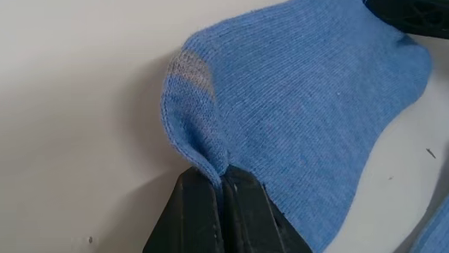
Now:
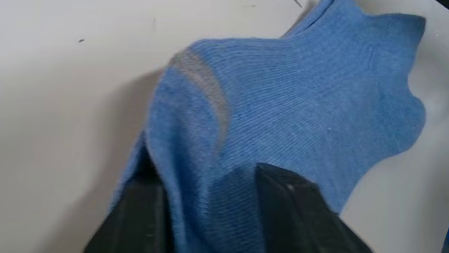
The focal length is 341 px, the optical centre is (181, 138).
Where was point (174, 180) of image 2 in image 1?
moved
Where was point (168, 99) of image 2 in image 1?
moved
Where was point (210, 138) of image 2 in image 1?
moved
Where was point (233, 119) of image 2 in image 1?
moved
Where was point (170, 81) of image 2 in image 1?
moved
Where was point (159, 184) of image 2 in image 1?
on the gripper
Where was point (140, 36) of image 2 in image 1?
out of view
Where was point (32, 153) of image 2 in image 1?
out of view
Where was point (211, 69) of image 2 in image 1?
moved
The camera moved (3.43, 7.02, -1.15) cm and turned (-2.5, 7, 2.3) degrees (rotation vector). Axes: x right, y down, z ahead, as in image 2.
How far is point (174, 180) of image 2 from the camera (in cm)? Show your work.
In image 1: it moved, so can't triangulate
Estimated depth ~ 8.5 cm
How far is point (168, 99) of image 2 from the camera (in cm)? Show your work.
In image 1: it moved, so can't triangulate
Estimated depth ~ 9.2 cm
